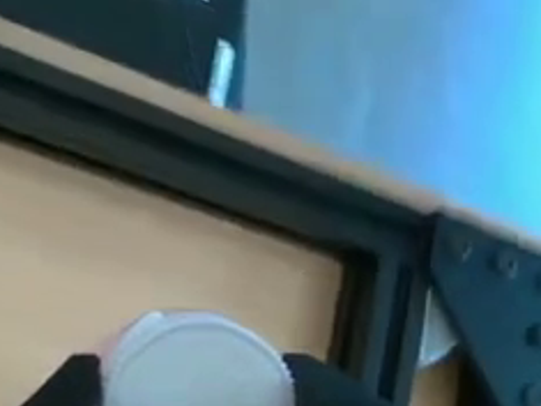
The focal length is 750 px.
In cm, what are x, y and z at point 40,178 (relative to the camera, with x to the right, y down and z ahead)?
(-7.0, -0.8, 22.1)

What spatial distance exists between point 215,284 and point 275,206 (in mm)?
32

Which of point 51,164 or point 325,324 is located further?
point 325,324

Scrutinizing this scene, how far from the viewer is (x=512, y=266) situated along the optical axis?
27.1 cm

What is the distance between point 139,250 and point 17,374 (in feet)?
0.182

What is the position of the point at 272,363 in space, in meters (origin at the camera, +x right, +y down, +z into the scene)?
(0.000, 0.020, 0.095)

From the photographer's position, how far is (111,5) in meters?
0.241

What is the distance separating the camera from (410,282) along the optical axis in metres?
0.259

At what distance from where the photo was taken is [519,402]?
0.861ft

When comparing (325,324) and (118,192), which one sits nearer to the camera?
(118,192)

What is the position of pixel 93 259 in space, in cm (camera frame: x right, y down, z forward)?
(-5.5, 1.7, 22.5)

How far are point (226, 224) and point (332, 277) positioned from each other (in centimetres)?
4.5

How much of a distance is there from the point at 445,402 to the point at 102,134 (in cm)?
15.5

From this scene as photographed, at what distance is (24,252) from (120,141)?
4.4cm

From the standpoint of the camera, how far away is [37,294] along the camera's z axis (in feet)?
0.697

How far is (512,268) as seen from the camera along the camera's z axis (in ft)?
0.889

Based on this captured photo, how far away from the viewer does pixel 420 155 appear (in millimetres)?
1241

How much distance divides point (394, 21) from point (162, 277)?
43.29 inches

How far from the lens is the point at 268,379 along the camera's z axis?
0.095 metres

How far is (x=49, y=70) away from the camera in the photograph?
0.691 ft
